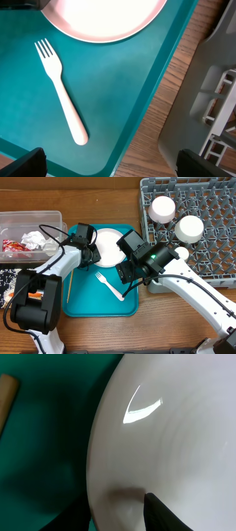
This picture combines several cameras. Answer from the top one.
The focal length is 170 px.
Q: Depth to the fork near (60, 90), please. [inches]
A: 10 inches
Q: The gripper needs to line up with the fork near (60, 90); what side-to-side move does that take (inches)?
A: 3 inches left
